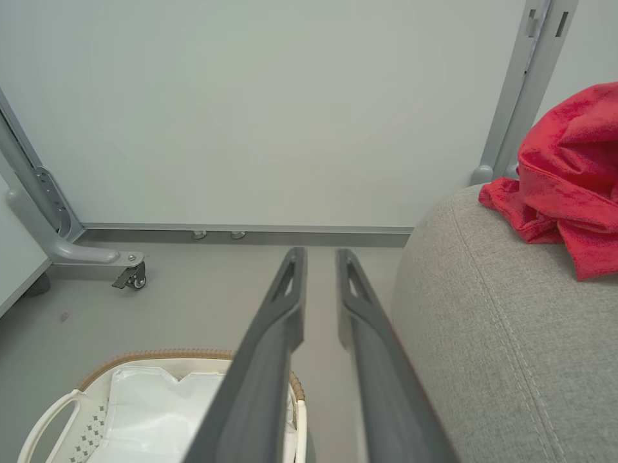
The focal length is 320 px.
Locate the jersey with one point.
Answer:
[606, 173]

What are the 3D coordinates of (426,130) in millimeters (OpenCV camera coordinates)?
(220, -190, 588)

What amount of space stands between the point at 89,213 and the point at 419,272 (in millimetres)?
795

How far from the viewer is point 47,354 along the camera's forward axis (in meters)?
0.594

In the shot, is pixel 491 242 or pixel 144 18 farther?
pixel 144 18

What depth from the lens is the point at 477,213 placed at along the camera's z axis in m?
0.330

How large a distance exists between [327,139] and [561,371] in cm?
51.5

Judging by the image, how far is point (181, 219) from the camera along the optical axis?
30.09 inches

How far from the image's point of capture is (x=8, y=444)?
464 millimetres

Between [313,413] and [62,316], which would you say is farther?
[62,316]

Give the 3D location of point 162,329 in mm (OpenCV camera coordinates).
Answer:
(-292, 196, 626)

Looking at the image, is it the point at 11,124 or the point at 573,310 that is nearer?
the point at 573,310

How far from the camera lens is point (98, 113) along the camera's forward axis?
0.613 meters

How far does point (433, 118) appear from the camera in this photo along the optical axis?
22.59 inches

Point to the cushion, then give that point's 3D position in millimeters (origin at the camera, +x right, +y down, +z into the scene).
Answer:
(542, 360), at (155, 86, 204)

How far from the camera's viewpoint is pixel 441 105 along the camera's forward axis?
1.834 feet

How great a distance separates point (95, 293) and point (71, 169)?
11.29 inches

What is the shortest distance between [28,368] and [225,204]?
48.9 cm

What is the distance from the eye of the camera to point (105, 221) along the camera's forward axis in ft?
2.581
